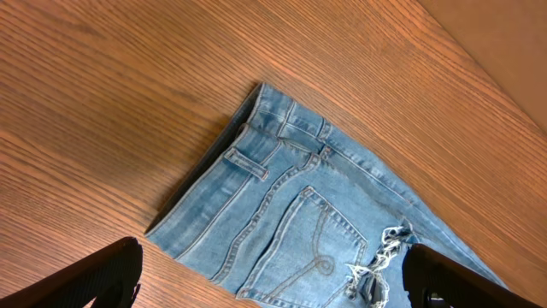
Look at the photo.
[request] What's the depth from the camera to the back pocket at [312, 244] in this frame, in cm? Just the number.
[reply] 33.0
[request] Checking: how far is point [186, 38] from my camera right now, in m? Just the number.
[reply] 0.288
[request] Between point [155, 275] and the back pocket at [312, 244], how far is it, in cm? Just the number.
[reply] 18.1
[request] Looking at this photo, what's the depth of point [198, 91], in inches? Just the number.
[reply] 11.7
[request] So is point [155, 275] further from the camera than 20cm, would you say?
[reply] yes
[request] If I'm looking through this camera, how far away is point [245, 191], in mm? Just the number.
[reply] 293
